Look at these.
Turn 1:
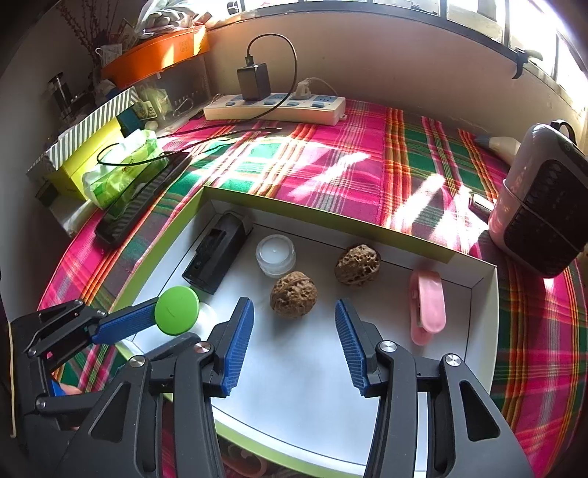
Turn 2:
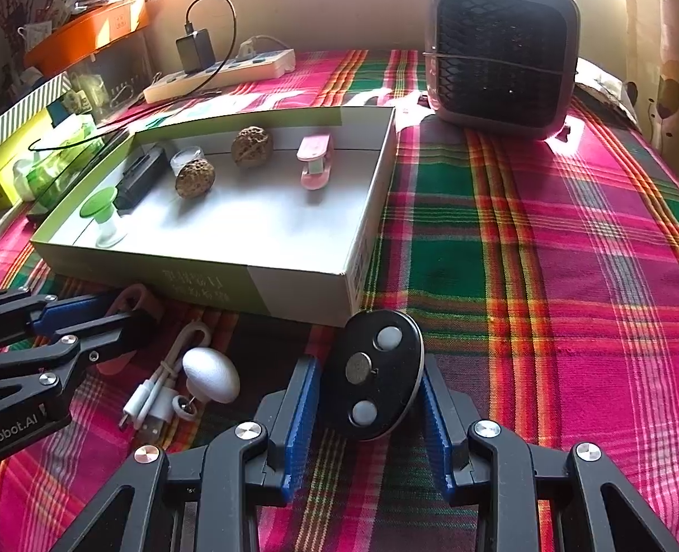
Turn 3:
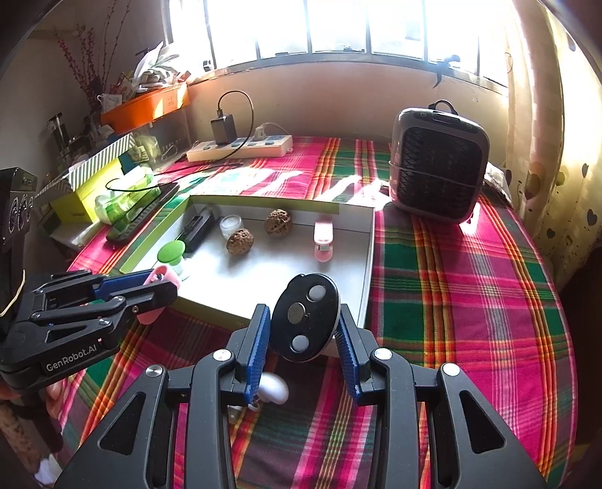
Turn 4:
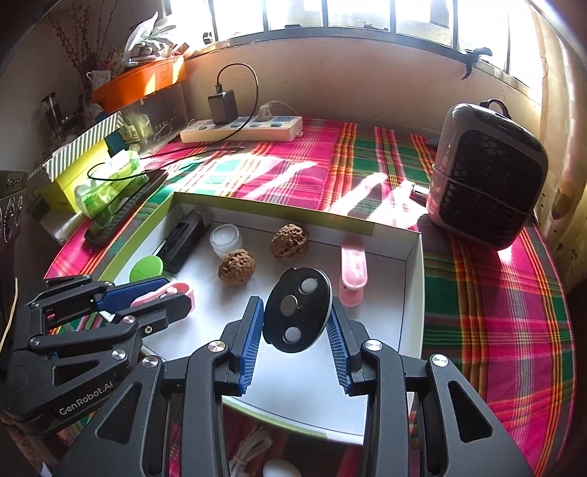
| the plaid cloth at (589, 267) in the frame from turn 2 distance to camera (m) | 0.146 |
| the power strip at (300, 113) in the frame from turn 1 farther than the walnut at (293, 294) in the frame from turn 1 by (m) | 0.165 |
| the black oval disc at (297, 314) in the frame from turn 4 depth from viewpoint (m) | 0.103 |
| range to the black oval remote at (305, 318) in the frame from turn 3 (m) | 0.104 |
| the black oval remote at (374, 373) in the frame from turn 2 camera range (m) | 0.103 |
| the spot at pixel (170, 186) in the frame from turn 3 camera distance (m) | 0.381 |
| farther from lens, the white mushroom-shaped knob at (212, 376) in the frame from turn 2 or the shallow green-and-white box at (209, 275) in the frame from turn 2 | shallow green-and-white box |
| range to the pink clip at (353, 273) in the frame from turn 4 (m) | 0.146 |
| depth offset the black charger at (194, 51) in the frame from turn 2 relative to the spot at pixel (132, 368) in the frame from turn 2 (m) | 0.257 |
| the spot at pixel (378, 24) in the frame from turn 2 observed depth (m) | 0.447 |
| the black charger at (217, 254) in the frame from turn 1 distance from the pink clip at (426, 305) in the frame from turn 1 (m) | 0.143 |
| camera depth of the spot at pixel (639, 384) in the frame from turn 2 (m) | 0.102 |
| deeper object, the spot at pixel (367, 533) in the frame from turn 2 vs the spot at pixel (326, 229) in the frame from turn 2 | spot at pixel (326, 229) in the frame from turn 2 |
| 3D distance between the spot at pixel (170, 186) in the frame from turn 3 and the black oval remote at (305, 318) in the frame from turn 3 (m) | 0.405 |
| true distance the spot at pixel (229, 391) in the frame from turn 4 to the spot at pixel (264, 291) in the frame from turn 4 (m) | 0.105 |
